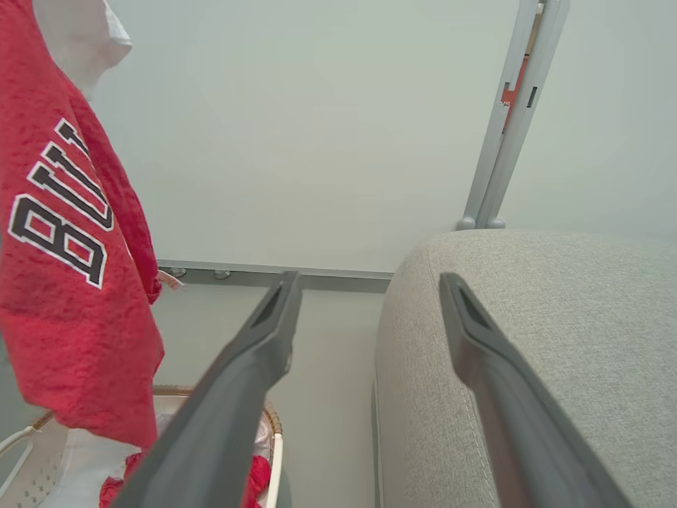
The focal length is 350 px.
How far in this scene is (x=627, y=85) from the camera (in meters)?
0.575

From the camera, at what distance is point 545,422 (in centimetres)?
5.8

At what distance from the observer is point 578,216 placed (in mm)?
722

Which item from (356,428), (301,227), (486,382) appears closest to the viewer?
(486,382)

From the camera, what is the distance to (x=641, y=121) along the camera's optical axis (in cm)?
60.6

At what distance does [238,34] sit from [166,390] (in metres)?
0.548

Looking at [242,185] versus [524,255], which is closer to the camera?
[524,255]

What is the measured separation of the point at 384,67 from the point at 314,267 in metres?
0.440

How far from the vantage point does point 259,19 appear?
1.803ft

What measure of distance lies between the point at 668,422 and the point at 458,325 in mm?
244

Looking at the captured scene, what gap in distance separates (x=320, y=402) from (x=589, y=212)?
683mm

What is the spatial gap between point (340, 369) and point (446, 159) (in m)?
0.459

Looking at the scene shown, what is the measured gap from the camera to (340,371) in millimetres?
663

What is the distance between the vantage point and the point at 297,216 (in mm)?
742

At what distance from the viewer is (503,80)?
59.0 cm

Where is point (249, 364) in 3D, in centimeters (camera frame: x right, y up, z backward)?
(-1.9, -2.4, -7.7)

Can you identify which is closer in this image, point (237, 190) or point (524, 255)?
point (524, 255)

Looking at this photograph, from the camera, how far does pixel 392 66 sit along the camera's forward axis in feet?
1.915

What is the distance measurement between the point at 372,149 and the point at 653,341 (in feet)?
1.701

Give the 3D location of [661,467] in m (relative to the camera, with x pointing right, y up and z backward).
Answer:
(0.193, -0.128, -0.187)

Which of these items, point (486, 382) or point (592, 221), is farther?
point (592, 221)

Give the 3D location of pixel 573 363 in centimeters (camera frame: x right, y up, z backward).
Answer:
(18.3, -8.5, -25.6)

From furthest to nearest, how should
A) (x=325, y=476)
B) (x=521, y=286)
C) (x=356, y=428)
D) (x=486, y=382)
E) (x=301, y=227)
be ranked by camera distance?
(x=301, y=227), (x=356, y=428), (x=325, y=476), (x=521, y=286), (x=486, y=382)
